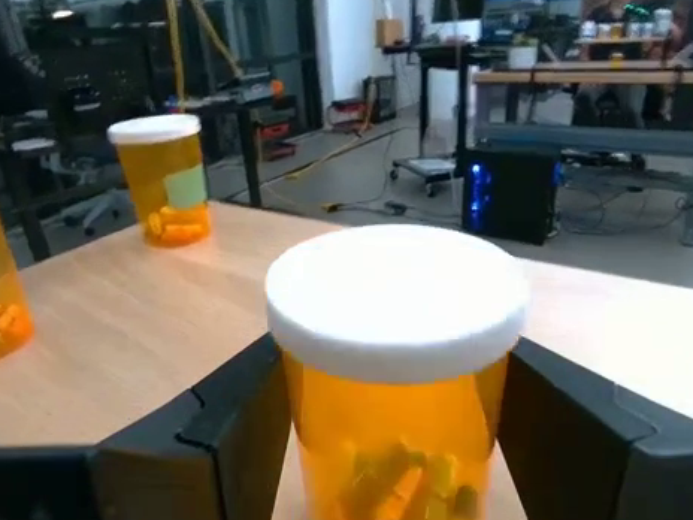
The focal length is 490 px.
Q1. Can you tell me whether the bottle located at x=398, y=372 or the spot at x=605, y=117 is closer to the camera? Answer in a sentence.
A1. I'd say the bottle located at x=398, y=372.

Q2. Can you tell me whether the spot at x=374, y=463 or the spot at x=547, y=302 is closer to the camera? Answer in a sentence.
A2. I'd say the spot at x=374, y=463.

Q3. Can you tell me whether the spot at x=466, y=66 or the spot at x=236, y=483 is closer to the camera? Answer in a sentence.
A3. I'd say the spot at x=236, y=483.

Q4. From this vantage point, how far off is the spot at x=193, y=405, in cm? Answer in a sentence.
A4. I'd estimate 6.9 cm.

Q5. Roughly how far is the spot at x=374, y=463 from the bottle located at x=398, y=372 in the actual scene, in cm? Answer in a sentence.
A5. It's about 1.9 cm.

